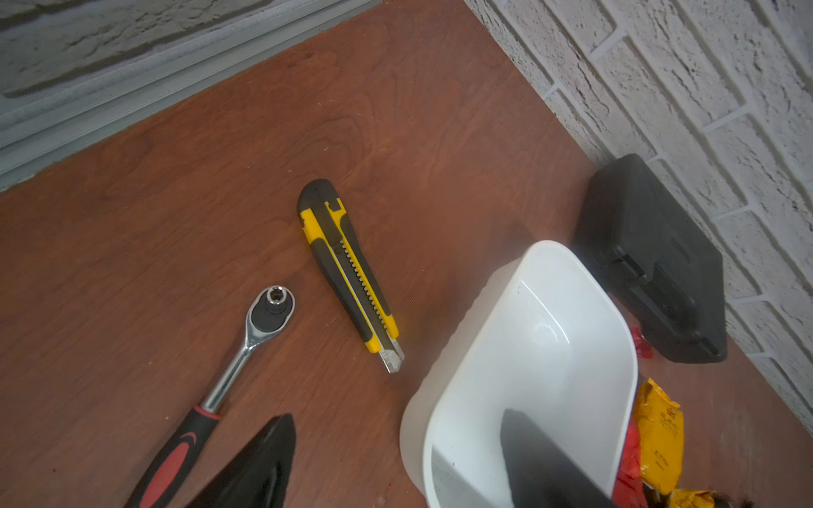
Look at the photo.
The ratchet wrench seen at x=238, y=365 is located 5.8 inches from the end effector's fingertips.
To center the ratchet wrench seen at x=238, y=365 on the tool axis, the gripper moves 4.3 inches to the left and 2.3 inches down.
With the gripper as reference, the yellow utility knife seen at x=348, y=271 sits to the left.
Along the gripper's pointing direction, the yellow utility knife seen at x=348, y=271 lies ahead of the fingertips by 5.7 inches.
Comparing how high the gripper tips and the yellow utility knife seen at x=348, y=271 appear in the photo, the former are lower.
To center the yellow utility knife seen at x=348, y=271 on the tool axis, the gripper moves 1.7 inches to the left and 1.1 inches down.
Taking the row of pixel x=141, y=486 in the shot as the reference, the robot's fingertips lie above it.
